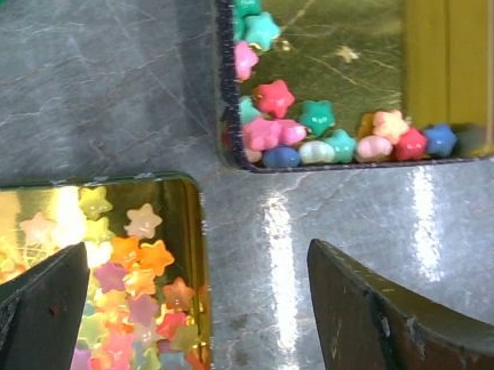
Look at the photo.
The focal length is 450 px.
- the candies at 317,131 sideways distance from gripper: 3.0 inches to the right
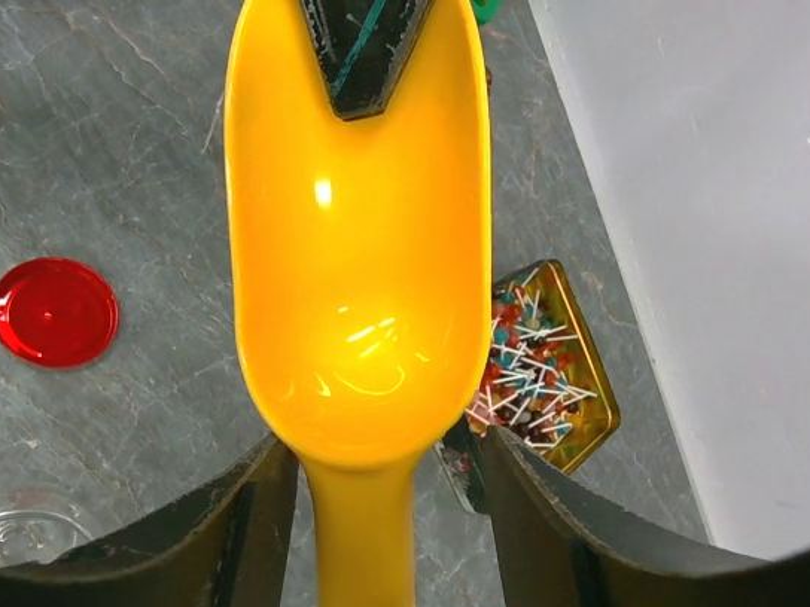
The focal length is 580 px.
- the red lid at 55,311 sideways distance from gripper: 7.9 inches to the left
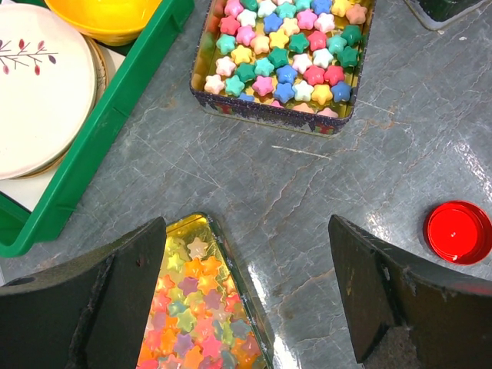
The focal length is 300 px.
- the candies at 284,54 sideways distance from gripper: 1.6 inches to the right
